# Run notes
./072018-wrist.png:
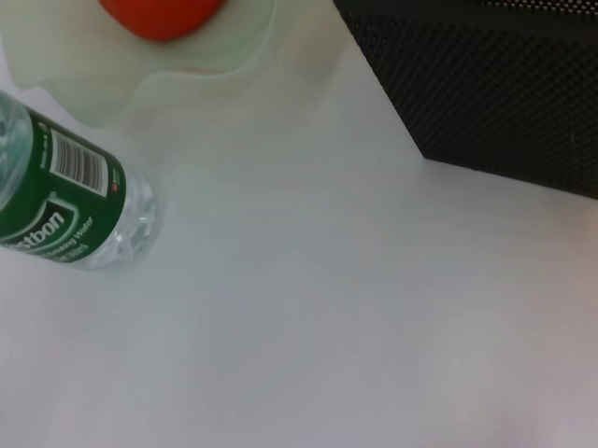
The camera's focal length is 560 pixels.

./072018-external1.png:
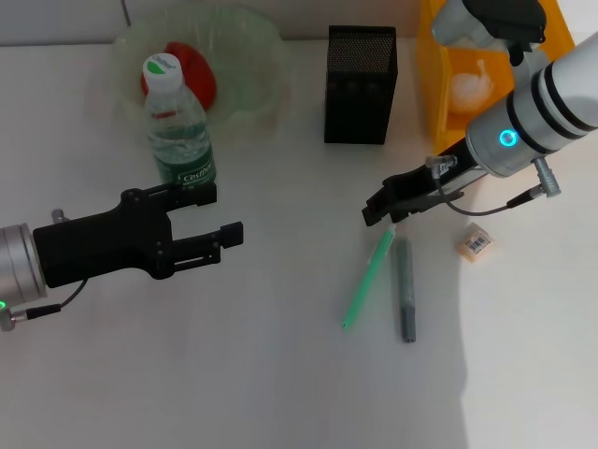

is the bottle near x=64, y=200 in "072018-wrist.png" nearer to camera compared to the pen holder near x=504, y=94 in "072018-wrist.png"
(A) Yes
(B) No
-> B
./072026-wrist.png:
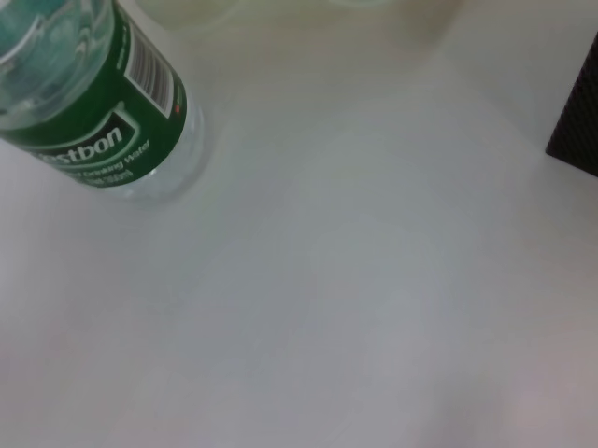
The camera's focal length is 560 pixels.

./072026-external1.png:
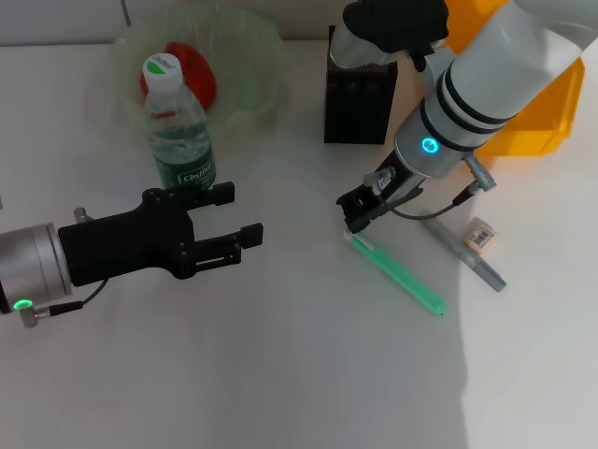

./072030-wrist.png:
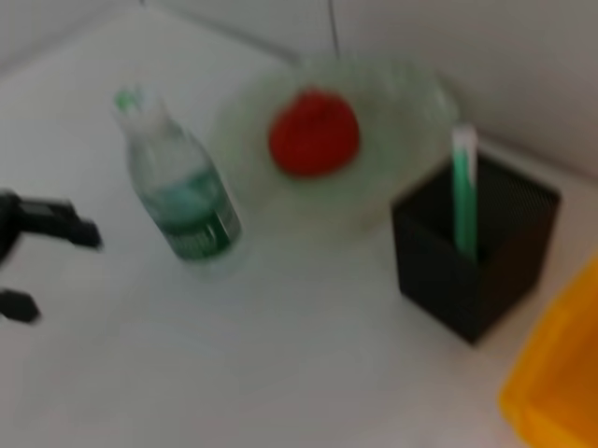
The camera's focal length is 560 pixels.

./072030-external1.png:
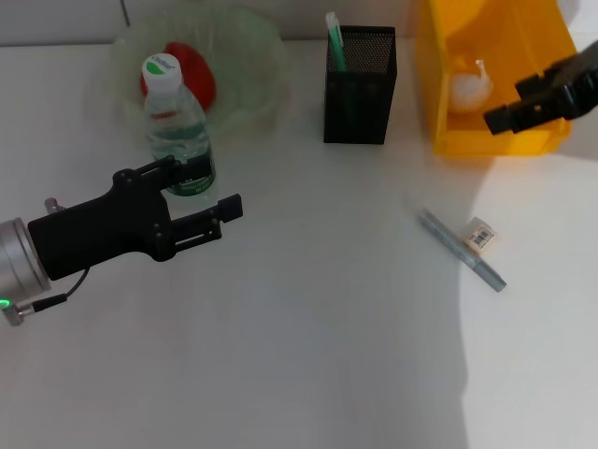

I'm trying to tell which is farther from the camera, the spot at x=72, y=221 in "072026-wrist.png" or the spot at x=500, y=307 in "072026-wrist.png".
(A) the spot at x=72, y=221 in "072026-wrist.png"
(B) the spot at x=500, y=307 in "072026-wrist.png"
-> A
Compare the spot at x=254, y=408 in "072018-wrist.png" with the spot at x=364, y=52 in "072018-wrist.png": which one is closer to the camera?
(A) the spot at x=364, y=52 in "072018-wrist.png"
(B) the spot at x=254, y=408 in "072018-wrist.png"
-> A
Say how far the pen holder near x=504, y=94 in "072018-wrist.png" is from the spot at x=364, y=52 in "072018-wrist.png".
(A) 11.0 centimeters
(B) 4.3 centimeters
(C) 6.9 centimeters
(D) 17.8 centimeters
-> B
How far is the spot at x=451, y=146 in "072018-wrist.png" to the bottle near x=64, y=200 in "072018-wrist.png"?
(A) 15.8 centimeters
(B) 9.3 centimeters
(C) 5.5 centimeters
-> A
